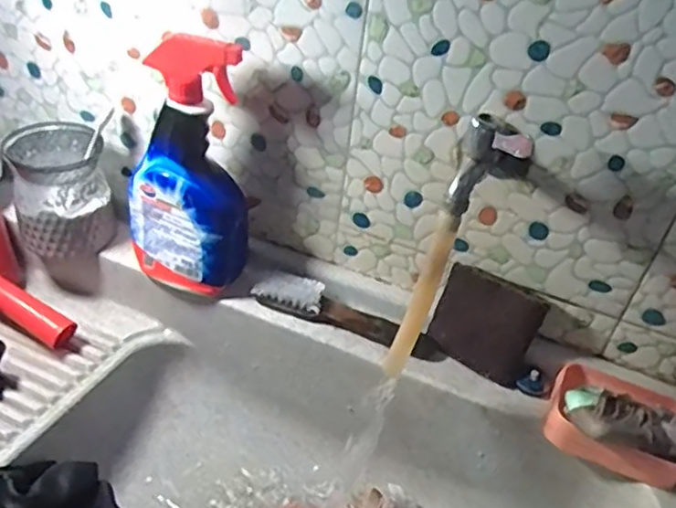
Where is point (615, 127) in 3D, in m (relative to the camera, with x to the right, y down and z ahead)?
(0.226, -0.103, 0.507)

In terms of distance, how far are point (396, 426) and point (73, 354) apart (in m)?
0.359

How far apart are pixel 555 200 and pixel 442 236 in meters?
0.123

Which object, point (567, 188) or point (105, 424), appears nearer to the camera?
point (567, 188)

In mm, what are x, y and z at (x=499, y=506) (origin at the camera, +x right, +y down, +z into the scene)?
(179, 280, 691)

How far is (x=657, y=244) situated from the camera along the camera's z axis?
552 mm

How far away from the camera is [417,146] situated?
0.584m

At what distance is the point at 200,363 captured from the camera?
2.427ft

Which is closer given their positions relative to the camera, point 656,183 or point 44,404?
point 656,183

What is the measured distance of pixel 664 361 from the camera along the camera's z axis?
61.1cm

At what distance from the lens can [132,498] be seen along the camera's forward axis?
0.674m

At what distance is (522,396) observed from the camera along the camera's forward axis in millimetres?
621

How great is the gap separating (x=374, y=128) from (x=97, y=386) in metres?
0.397

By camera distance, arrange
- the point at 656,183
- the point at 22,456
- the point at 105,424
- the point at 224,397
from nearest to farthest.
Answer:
the point at 656,183, the point at 22,456, the point at 105,424, the point at 224,397

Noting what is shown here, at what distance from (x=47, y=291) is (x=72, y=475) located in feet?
0.842

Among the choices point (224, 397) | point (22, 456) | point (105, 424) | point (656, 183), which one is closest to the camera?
point (656, 183)

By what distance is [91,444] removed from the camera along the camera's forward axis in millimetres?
651

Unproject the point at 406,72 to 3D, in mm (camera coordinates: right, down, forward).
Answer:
(61, -160, 549)

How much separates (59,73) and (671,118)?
619 millimetres

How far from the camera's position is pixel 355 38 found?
1.805ft

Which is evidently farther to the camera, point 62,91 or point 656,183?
point 62,91

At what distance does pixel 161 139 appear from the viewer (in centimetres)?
62.1

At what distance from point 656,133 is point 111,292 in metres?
0.599
